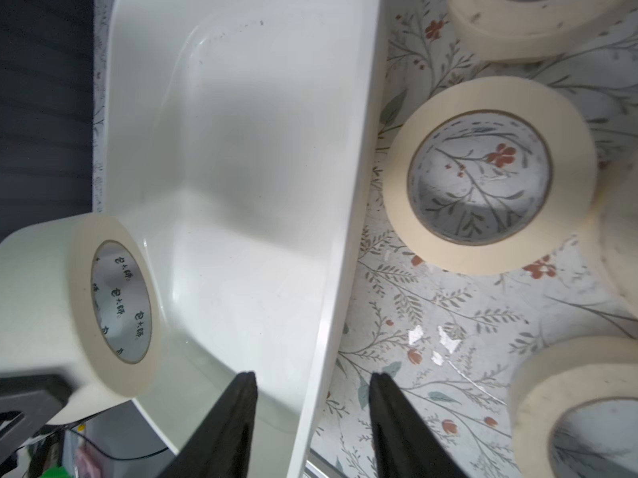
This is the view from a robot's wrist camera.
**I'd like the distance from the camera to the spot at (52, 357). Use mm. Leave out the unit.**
131

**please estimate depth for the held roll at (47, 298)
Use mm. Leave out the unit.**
130

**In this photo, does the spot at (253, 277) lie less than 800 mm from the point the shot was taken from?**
Yep

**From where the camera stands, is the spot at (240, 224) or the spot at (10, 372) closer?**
spot at (10, 372)

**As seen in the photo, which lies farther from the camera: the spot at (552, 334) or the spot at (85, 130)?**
spot at (85, 130)

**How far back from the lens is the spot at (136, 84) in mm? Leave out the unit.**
342

